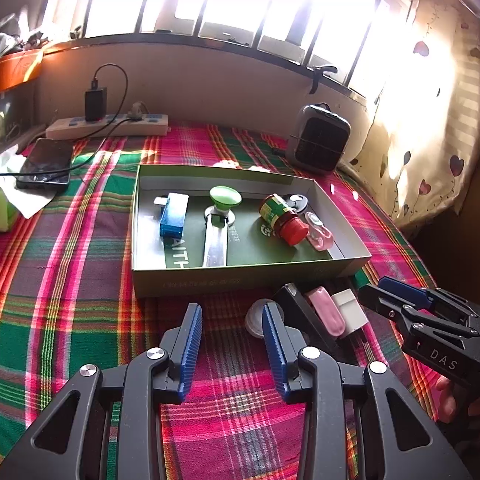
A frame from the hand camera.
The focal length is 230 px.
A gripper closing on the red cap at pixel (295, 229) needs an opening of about 2.7 centimeters.
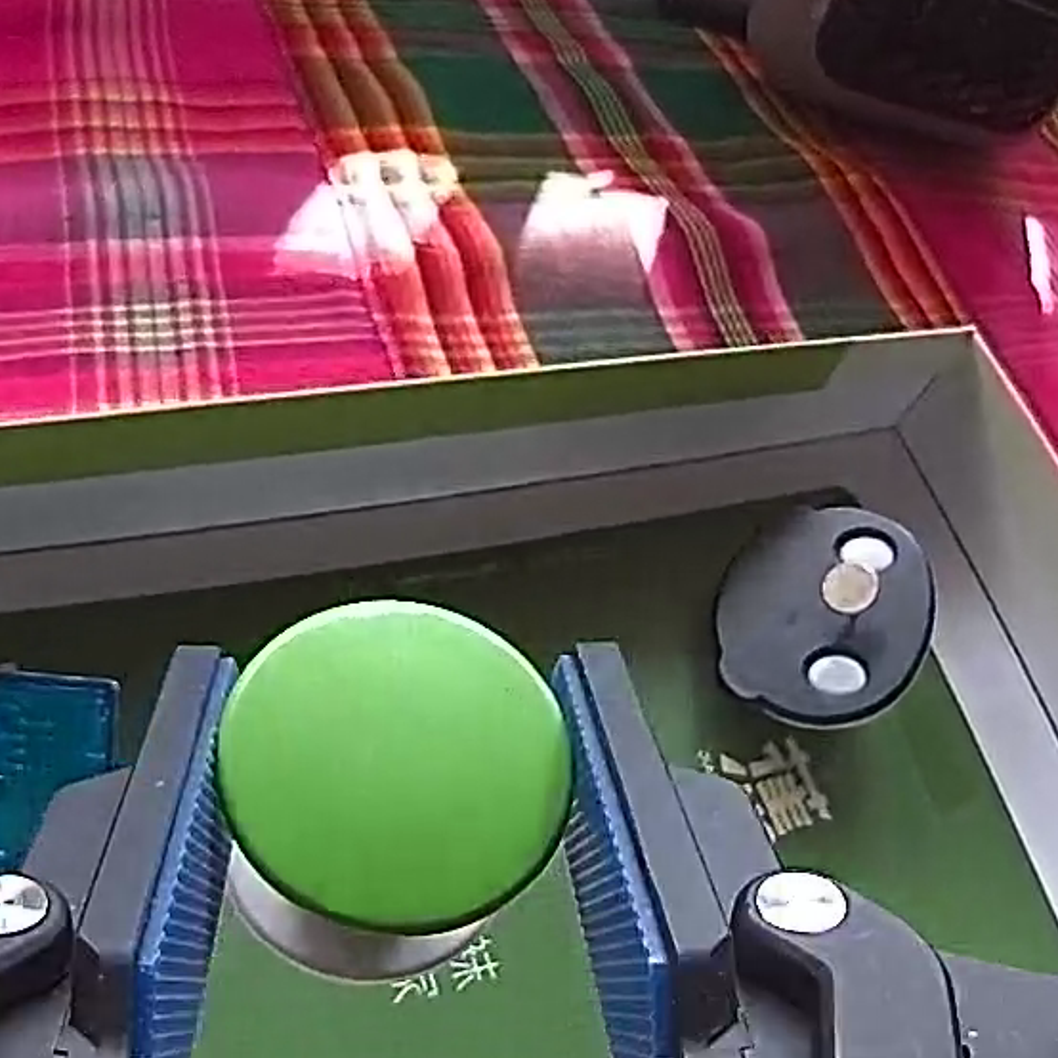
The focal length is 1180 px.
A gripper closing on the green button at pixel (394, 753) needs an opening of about 3.2 centimeters.
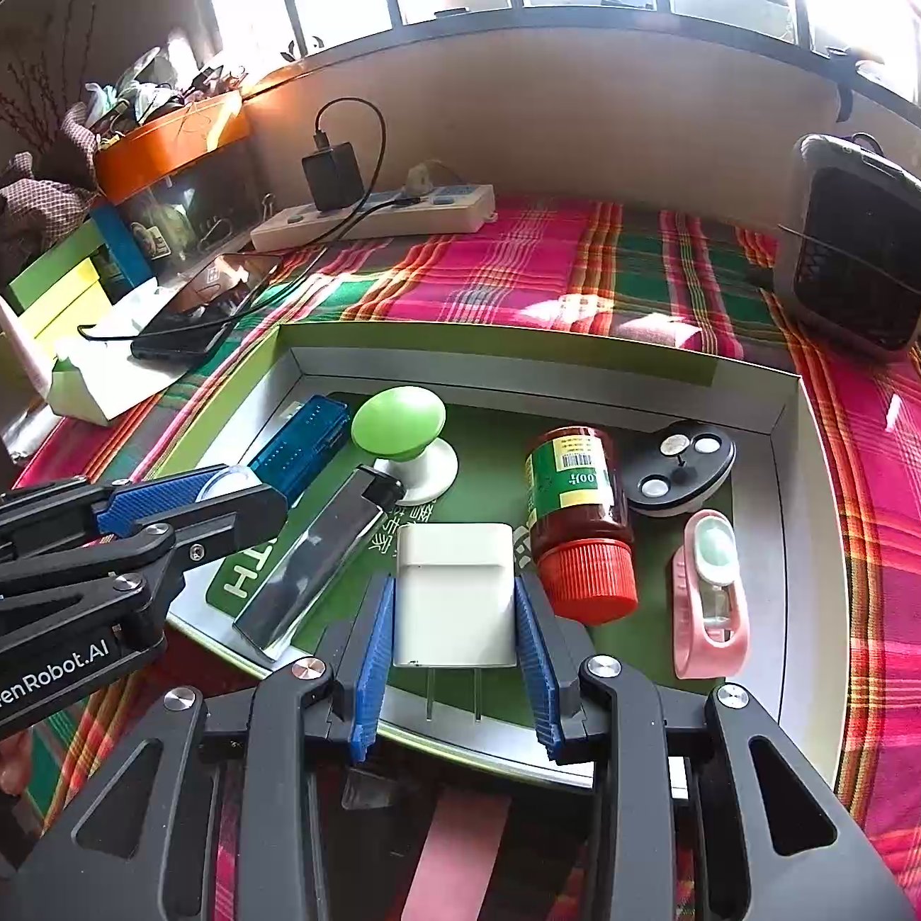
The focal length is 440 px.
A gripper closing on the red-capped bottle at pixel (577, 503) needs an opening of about 2.8 centimeters.
